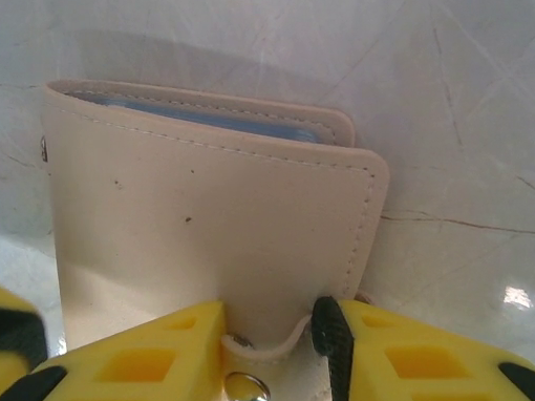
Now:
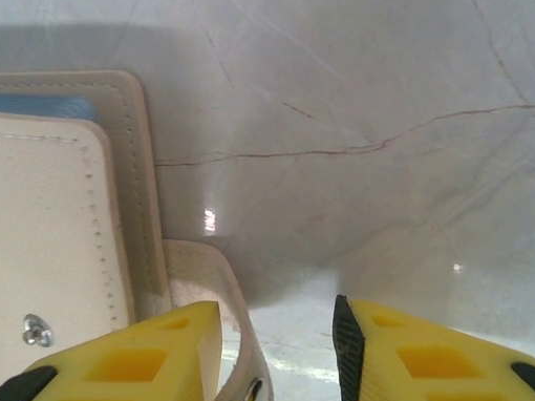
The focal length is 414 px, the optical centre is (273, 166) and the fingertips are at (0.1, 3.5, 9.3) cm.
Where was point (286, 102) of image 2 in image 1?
[522, 176]
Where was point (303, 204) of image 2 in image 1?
[509, 282]
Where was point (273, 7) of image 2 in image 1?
out of view
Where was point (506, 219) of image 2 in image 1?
out of view
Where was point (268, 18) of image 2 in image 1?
[527, 85]
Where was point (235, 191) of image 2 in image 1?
[430, 254]
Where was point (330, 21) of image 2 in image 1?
out of view
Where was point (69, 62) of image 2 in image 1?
[278, 94]
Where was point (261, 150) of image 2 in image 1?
[475, 219]
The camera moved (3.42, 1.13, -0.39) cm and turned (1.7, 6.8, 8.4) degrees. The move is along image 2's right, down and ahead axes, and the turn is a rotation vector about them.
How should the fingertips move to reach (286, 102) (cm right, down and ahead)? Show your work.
Same point in image 1: (522, 176)
Lens distortion: small
With the camera's turn undone = (522, 176) rotated by (-1.7, -6.8, -8.4) degrees = (459, 156)
Parallax in x = 459 - 286 = 173 px
Pixels from centre = 459 - 273 = 186 px
Depth = (focal length * move right - pixels from centre * move ahead) / parallax = (414 * 3.42 - 186 * (-0.39)) / 173 = (1415.88 - (-72.54)) / 173 = 1488.42 / 173 = 8.6 cm
Right of the camera = (x - centre x) * depth / focal length = (286 - 273) * 8.6 / 414 = 0.3 cm
Down from the camera = (y - centre y) * depth / focal length = (102 - 166) * 8.6 / 414 = -1.3 cm
From the fingertips = (right, down, depth) - fingertips = (0.3, -1.3, 8.6) - (0.1, 3.5, 9.3) = (0.2, -4.8, -0.7) cm
If I closed now, would that point be between the fingertips? no
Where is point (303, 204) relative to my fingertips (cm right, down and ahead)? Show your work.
Same point in image 1: (509, 282)
Lens distortion: small
With the camera's turn undone = (509, 282) rotated by (-1.7, -6.8, -8.4) degrees = (463, 257)
Parallax in x = 463 - 303 = 160 px
Pixels from centre = 463 - 273 = 190 px
Depth = (focal length * move right - pixels from centre * move ahead) / parallax = (414 * 3.42 - 190 * (-0.39)) / 160 = (1415.88 - (-74.1)) / 160 = 1489.98 / 160 = 9.3 cm
Right of the camera = (x - centre x) * depth / focal length = (303 - 273) * 9.3 / 414 = 0.7 cm
Down from the camera = (y - centre y) * depth / focal length = (204 - 166) * 9.3 / 414 = 0.9 cm
From the fingertips = (right, down, depth) - fingertips = (0.7, 0.9, 9.3) - (0.1, 3.5, 9.3) = (0.6, -2.6, 0.0) cm
If I closed now, would that point be between the fingertips? no
